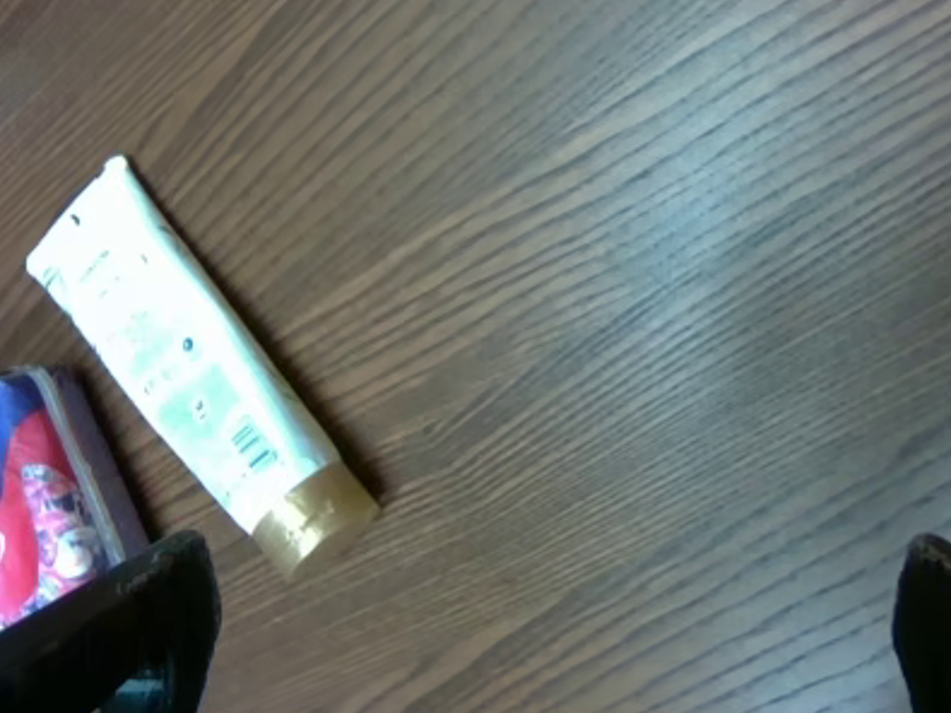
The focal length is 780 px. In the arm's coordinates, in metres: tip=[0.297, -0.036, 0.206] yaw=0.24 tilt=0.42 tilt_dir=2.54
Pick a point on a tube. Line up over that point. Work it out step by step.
Tube: at (111, 261)
Going straight down, the gripper lands at: (716, 318)
Offset right in the picture ≈ -0.277 m
Offset up in the picture ≈ 0.016 m
Picture right, in the arm's axes = (cos(yaw), sin(yaw)) = (cos(0.24), sin(0.24)) = (0.971, 0.238)
Picture up, in the arm's axes = (-sin(yaw), cos(yaw)) = (-0.238, 0.971)
Move = offset right × picture right + offset up × picture up = -0.277 × (0.971, 0.238) + 0.016 × (-0.238, 0.971) = (-0.273, -0.050) m
Goal = tip + move = (0.297, -0.036) + (-0.273, -0.050) = (0.024, -0.086) m
Length of the move = √((-0.273)² + (-0.050)²) = 0.278 m
Lined up before the move (within 0.02 m)? 0.278 ≥ 0.02, so no
